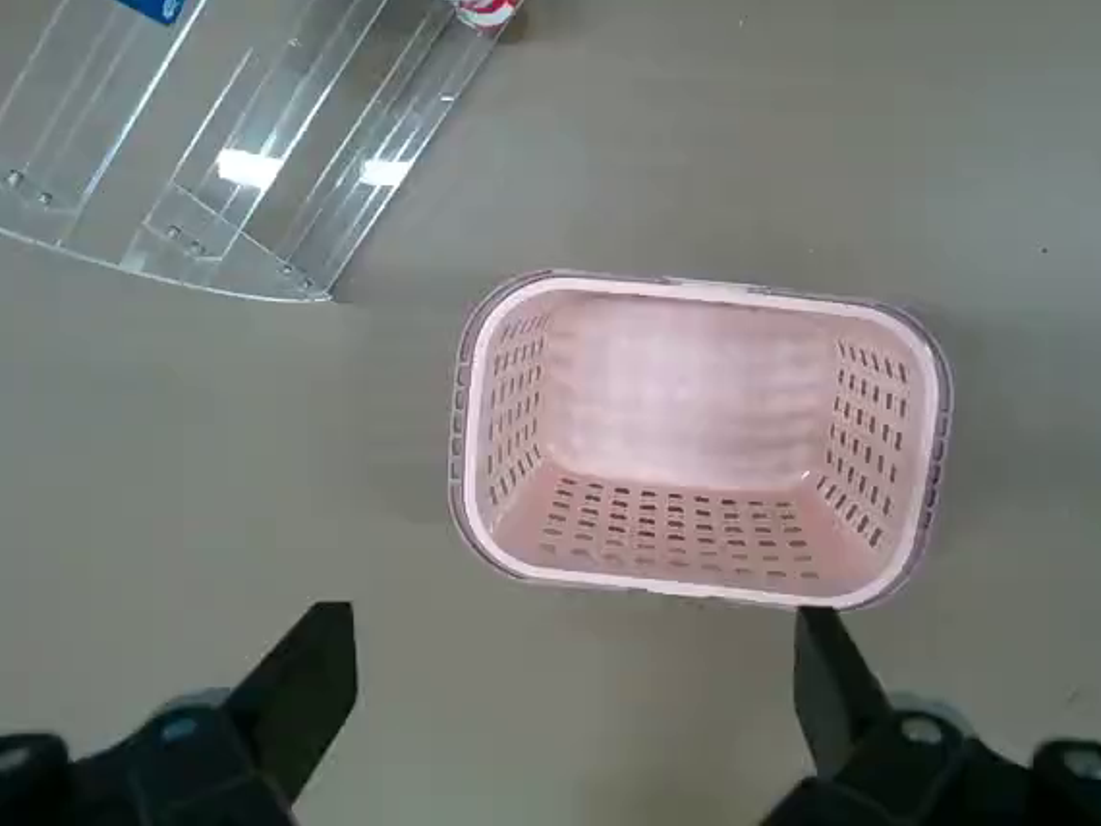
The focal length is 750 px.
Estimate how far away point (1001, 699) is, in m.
0.660
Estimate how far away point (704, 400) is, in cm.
62.5
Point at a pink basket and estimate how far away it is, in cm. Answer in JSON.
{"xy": [675, 439], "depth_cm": 63.2}
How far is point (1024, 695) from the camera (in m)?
0.658
